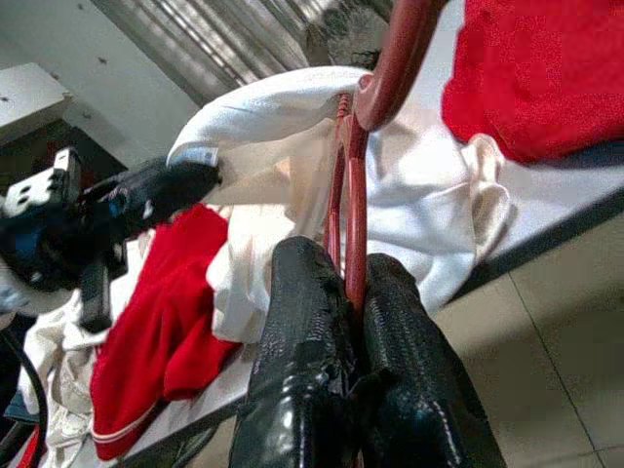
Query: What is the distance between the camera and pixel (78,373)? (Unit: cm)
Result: 53.3 cm
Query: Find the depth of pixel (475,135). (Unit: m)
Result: 0.295 m
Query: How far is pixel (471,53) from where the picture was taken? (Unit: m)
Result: 0.341 m
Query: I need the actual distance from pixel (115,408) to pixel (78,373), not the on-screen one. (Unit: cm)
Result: 16.1 cm
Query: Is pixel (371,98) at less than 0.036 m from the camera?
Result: no
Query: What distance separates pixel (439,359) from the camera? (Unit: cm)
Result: 6.0 cm
